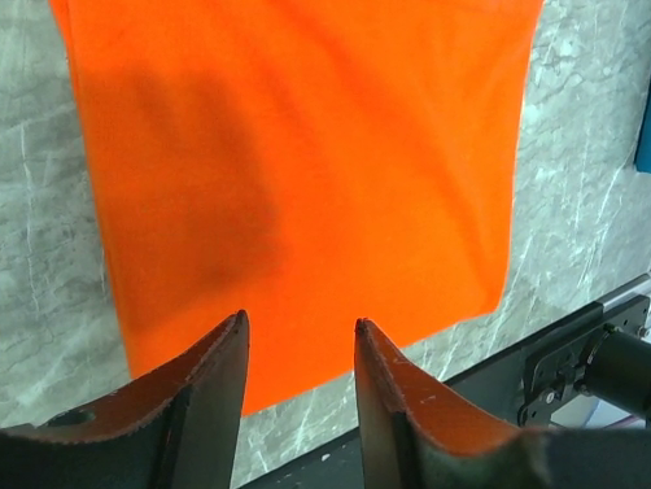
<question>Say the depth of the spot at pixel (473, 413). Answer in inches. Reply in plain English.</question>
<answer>That's 3.2 in.</answer>
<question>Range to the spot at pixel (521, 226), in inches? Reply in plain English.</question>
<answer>The spot at pixel (521, 226) sits about 13.6 in away.</answer>
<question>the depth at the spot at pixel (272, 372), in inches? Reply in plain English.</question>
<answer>Approximately 9.0 in.</answer>
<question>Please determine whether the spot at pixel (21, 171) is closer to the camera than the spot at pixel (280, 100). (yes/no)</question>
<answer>yes</answer>
